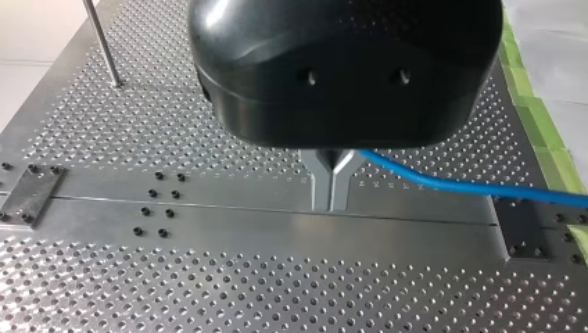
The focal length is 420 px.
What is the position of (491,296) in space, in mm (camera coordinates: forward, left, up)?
(475, -216, -131)

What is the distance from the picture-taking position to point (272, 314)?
0.45m

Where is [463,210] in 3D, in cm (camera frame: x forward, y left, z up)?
(55.0, -21.5, -4.0)

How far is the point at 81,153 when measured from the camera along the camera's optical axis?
601 millimetres

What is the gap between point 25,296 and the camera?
0.46 meters

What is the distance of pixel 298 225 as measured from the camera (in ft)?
1.73

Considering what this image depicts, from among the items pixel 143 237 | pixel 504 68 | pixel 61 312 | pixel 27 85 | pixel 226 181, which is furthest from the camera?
pixel 27 85

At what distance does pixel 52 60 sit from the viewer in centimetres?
182.1

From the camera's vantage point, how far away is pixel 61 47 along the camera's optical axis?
5.803 ft

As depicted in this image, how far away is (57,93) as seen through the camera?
68.6cm

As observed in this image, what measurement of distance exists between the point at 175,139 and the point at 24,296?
0.27 metres

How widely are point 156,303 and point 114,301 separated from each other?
0.04 m

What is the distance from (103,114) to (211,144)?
18.7 cm

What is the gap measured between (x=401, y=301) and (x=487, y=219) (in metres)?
0.17

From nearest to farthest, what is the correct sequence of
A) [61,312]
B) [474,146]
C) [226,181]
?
[61,312], [226,181], [474,146]

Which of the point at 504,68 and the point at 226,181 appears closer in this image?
the point at 226,181

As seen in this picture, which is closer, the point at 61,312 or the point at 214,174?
the point at 61,312

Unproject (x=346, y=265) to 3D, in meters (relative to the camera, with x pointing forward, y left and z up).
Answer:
(0.494, -0.055, -0.101)

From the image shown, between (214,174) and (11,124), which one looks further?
(11,124)

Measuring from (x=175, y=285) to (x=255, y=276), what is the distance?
90mm

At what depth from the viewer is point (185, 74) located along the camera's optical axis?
0.73 meters

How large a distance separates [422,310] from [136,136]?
45.9 centimetres

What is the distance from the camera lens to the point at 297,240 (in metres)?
0.51
